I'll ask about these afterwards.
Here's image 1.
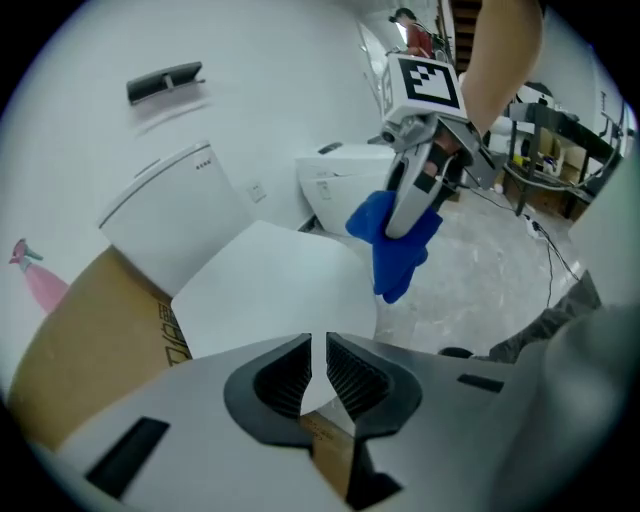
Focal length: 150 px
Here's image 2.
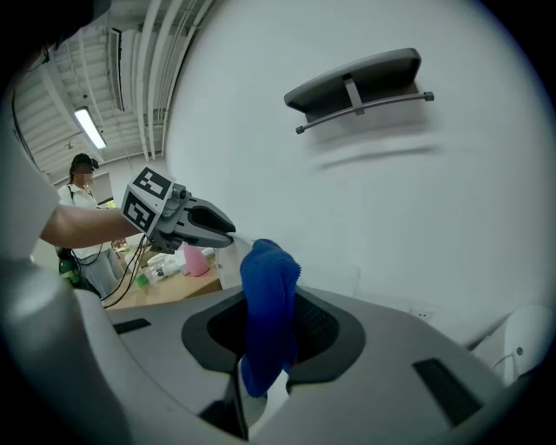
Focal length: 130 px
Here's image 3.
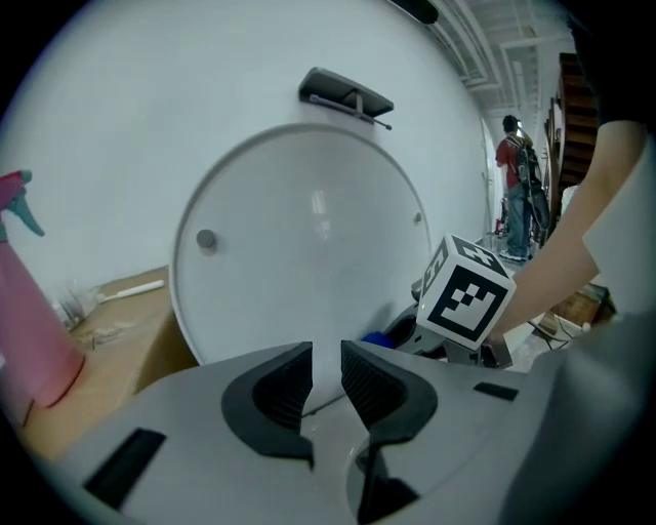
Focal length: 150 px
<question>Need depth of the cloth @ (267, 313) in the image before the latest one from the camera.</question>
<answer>about 7.3 centimetres</answer>
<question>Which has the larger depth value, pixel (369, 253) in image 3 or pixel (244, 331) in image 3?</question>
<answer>pixel (369, 253) in image 3</answer>
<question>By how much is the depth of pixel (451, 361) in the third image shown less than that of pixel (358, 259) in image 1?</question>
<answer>19.4 centimetres</answer>
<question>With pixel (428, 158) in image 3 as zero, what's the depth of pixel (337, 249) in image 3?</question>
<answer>about -46.4 centimetres</answer>
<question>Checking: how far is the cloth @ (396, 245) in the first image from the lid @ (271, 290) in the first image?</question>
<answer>about 23.2 centimetres</answer>
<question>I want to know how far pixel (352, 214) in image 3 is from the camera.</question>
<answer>about 17.6 centimetres</answer>
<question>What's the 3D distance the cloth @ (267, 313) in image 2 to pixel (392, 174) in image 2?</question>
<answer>about 35.0 centimetres</answer>
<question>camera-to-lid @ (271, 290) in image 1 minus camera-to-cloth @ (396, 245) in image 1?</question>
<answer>about 12.6 centimetres</answer>
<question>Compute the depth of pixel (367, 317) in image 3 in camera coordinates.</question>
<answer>about 23.5 centimetres</answer>
